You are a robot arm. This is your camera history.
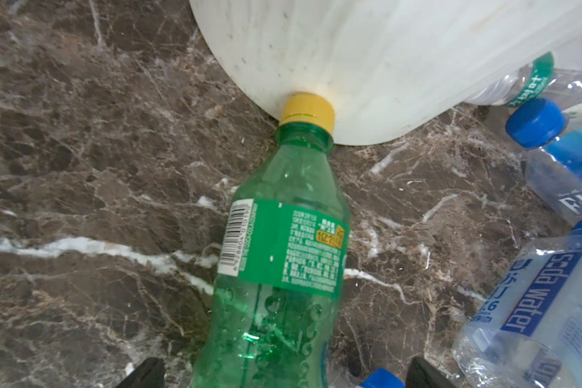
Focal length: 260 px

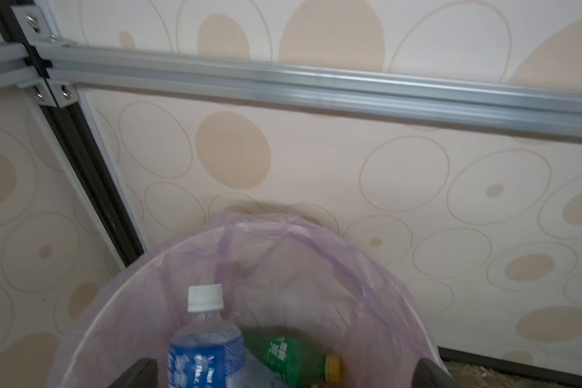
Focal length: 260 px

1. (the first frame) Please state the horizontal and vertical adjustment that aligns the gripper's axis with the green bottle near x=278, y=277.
left: 0.1 centimeters / up: 2.7 centimeters
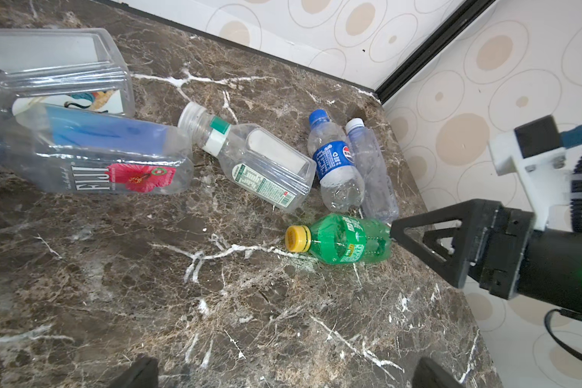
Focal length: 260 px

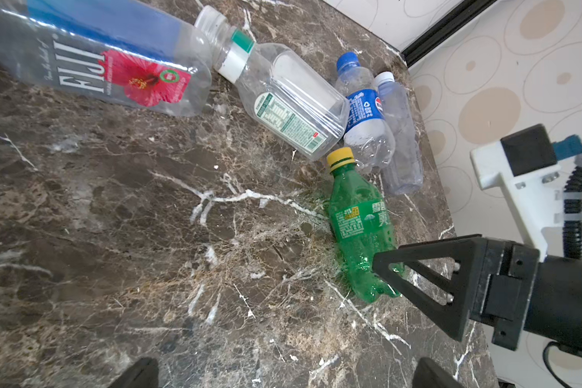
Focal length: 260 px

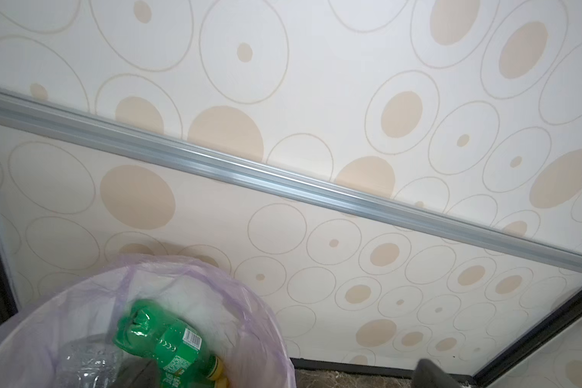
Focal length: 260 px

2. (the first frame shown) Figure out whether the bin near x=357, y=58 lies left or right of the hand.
right
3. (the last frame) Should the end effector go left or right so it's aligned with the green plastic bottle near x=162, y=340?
left
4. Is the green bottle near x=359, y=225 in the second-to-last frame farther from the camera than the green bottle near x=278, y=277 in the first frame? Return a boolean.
true
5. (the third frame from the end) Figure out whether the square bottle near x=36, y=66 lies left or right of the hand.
left
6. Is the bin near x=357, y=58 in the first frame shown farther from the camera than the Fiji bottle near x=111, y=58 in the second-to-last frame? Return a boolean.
false
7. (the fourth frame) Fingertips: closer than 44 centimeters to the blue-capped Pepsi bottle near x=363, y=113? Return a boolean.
true
